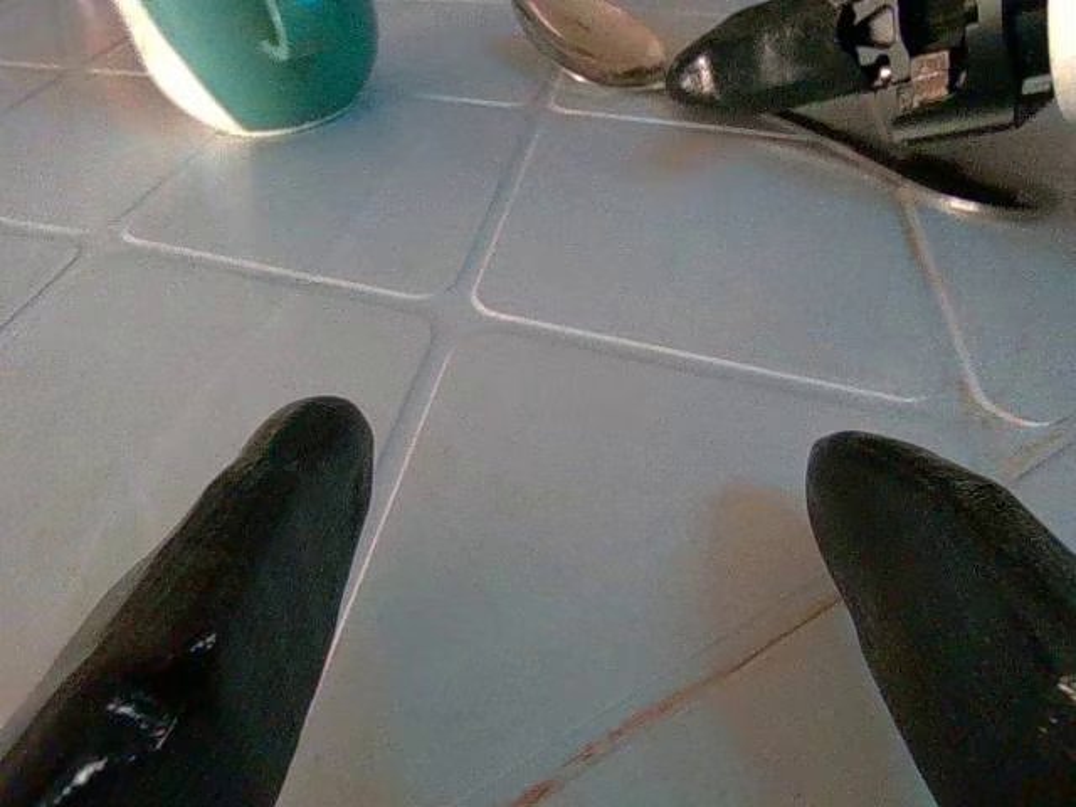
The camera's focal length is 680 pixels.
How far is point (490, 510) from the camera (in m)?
0.12
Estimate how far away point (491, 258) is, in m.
0.17
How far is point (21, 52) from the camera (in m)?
0.31
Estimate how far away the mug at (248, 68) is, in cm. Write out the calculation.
Actual size ≈ 6.9 cm
Edges: (147, 68), (370, 68)
Size in pixels = 370 − 147 = 223 px
Distance from the camera = focal length × actual size ÷ size in pixels = 680 × 6.9 ÷ 223 = 21.0 cm
